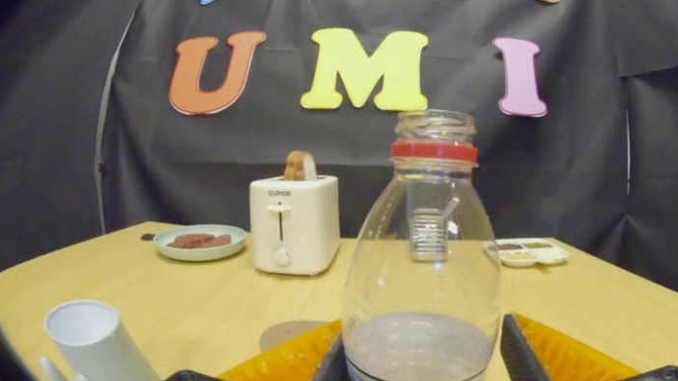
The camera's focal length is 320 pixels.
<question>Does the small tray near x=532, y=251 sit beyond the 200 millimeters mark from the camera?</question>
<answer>yes</answer>
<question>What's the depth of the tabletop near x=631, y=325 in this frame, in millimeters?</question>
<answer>~210 millimeters</answer>
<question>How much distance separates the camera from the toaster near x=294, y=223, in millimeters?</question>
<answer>~465 millimeters</answer>
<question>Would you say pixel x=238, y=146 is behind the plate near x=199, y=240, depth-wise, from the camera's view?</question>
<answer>yes</answer>
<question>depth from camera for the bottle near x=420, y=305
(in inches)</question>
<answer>~3.9 inches</answer>
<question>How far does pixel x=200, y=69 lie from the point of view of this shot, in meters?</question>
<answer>~0.866 meters</answer>
